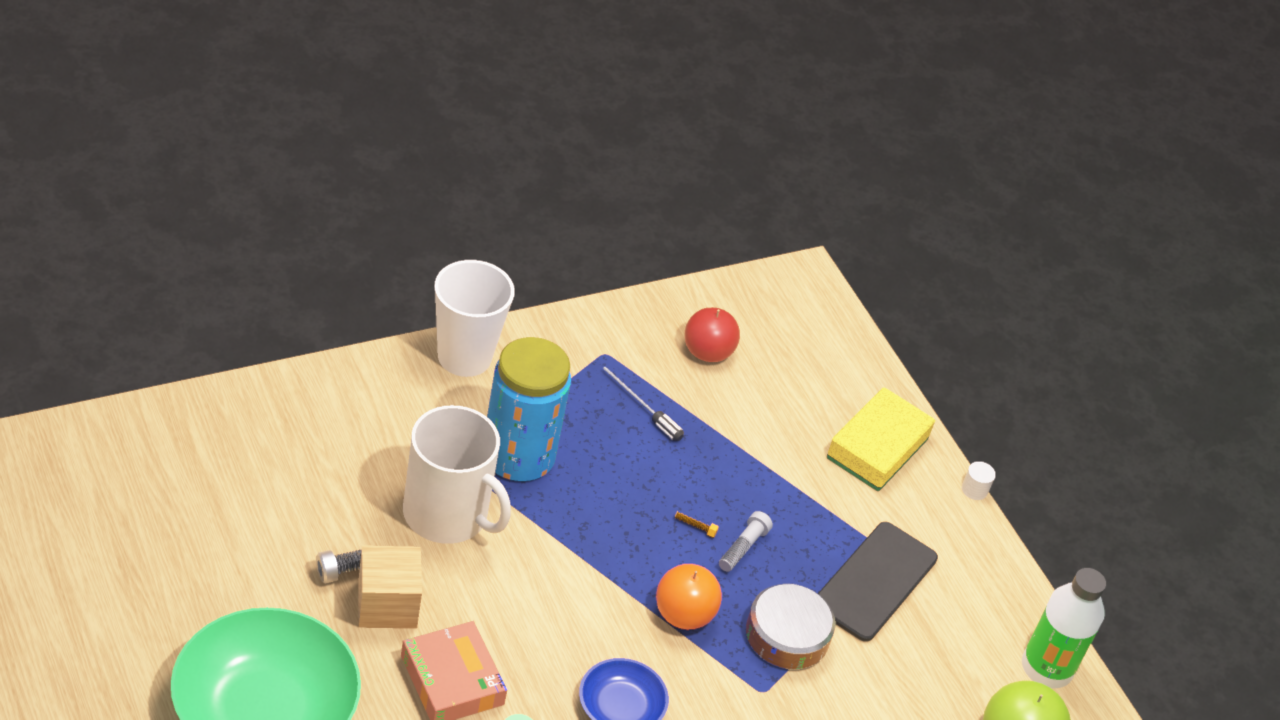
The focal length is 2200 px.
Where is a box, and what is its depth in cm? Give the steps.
Pixel: (453, 672)
Endpoints: (416, 689), (490, 655)
Size in pixels = √((490 - 416)² + (689 - 655)²) = 81 px
True size ≈ 7.9 cm
Distance = focal length · true size / size in pixels = 2200 · 7.9 / 81 = 214.6 cm
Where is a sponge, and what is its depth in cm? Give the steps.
Pixel: (880, 439)
Endpoints: (855, 415), (905, 462)
Size in pixels = √((905 - 855)² + (462 - 415)²) = 69 px
True size ≈ 7.6 cm
Distance = focal length · true size / size in pixels = 2200 · 7.6 / 69 = 242.3 cm
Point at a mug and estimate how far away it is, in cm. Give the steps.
Pixel: (449, 492)
Endpoints: (440, 407), (461, 541)
Size in pixels = √((461 - 440)² + (541 - 407)²) = 136 px
True size ≈ 13.7 cm
Distance = focal length · true size / size in pixels = 2200 · 13.7 / 136 = 221.6 cm
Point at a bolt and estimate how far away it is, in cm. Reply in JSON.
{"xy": [746, 539], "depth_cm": 223.8}
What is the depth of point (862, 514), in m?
2.312
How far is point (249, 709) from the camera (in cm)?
202.6
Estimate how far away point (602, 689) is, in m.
2.103
